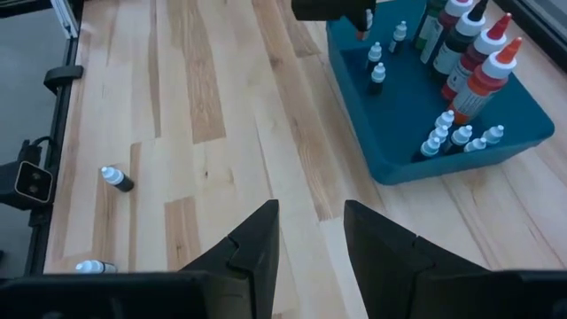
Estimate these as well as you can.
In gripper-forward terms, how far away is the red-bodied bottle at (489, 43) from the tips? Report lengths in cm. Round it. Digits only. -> 24
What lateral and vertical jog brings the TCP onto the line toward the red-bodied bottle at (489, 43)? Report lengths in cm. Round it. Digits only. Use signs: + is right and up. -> (21, 7)
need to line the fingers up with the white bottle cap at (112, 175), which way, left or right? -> left
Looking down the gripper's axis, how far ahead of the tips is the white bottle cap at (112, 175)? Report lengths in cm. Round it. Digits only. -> 21
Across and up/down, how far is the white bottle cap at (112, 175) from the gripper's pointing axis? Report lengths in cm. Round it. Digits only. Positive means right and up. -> (-21, -8)
